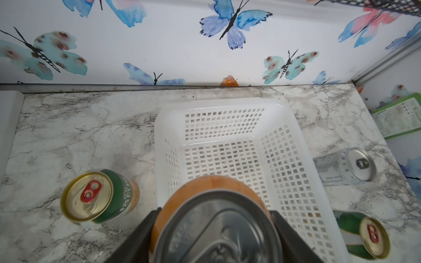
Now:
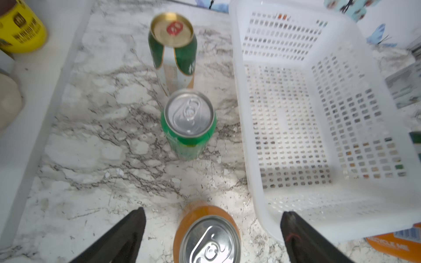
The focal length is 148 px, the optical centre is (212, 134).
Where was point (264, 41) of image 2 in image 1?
[207, 128]
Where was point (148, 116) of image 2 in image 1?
[91, 244]
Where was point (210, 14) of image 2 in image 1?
[155, 95]
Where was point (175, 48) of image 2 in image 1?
[93, 219]
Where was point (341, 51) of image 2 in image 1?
[280, 134]
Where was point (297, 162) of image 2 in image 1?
hidden
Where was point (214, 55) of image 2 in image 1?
hidden
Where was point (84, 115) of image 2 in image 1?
out of view
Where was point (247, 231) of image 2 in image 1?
out of view
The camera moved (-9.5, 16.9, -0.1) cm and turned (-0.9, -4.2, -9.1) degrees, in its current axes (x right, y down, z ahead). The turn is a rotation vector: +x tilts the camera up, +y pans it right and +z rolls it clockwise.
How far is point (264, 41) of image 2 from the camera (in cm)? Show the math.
Match in image 1: (207, 128)
Lens distortion: small, but non-square pixels can throw off triangulation
Depth by eye ≈ 31.0 cm
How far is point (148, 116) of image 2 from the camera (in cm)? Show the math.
Match in image 1: (91, 244)
Lens distortion: small, but non-square pixels can throw off triangulation
Depth by eye ≈ 26.7 cm
